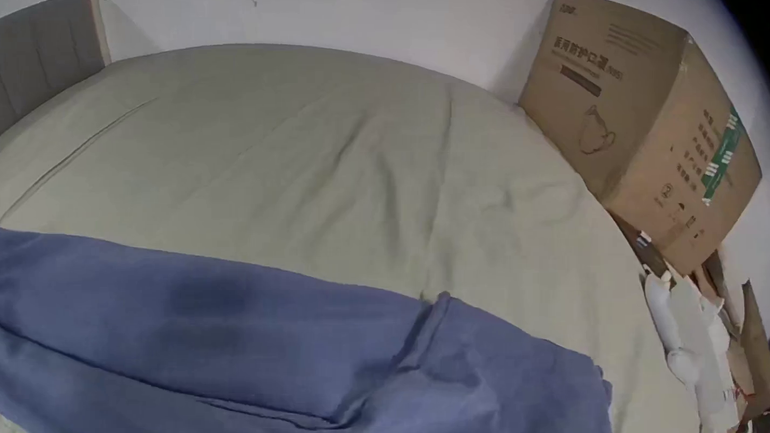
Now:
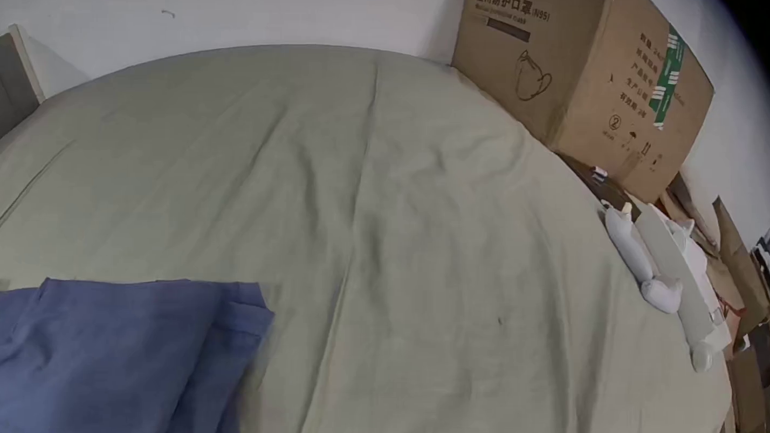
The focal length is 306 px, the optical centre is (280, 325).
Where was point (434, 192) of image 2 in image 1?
[501, 228]
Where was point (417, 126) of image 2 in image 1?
[488, 161]
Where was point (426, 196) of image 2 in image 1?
[494, 230]
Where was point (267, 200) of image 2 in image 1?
[348, 203]
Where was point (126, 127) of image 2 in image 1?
[202, 103]
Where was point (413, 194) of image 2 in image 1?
[483, 227]
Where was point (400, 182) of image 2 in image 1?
[472, 212]
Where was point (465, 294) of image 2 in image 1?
[521, 332]
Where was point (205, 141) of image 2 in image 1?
[286, 132]
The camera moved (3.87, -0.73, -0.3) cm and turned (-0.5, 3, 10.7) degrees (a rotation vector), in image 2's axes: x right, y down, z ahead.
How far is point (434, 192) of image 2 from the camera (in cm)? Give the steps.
In image 1: (501, 228)
Lens distortion: too large to triangulate
Depth ≈ 27.7 cm
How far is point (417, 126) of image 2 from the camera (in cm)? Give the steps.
In image 1: (488, 161)
Lens distortion: too large to triangulate
Depth ≈ 35.7 cm
